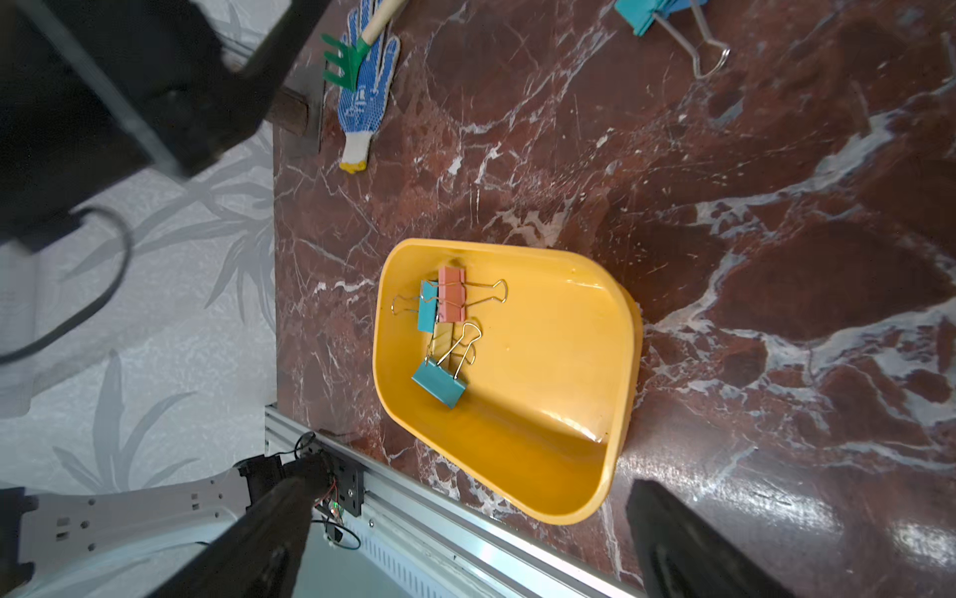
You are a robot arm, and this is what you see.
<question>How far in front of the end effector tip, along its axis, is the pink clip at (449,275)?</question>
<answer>9.7 inches.</answer>
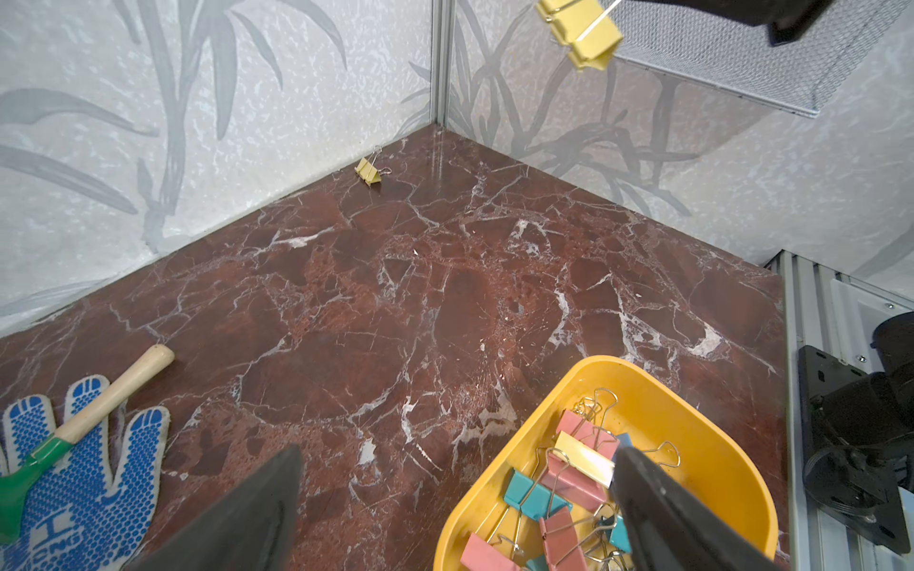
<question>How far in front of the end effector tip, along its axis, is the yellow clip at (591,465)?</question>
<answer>4.6 inches.</answer>
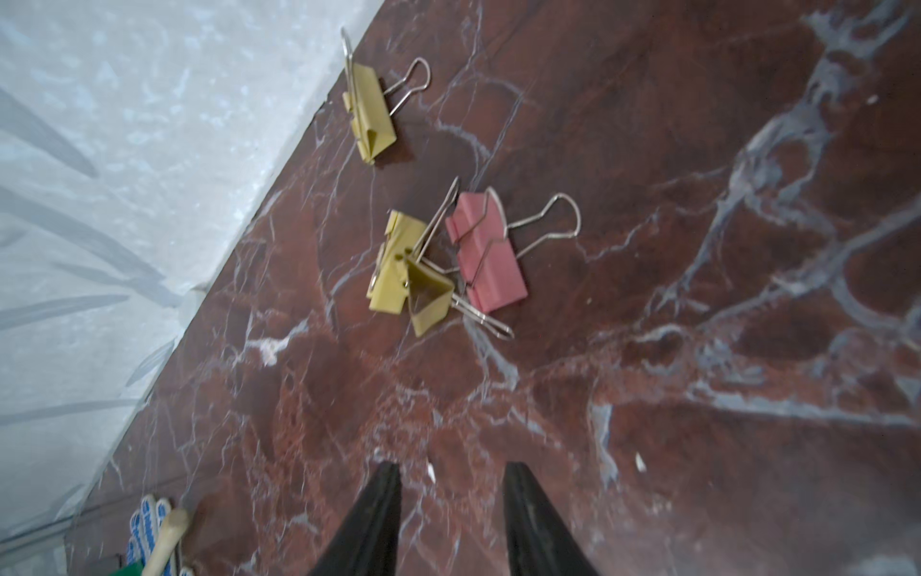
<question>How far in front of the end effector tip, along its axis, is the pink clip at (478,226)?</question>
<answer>3.2 inches.</answer>
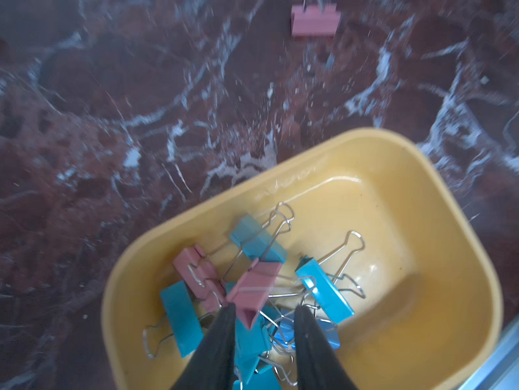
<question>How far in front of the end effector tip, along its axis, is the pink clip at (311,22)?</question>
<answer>9.2 inches.</answer>
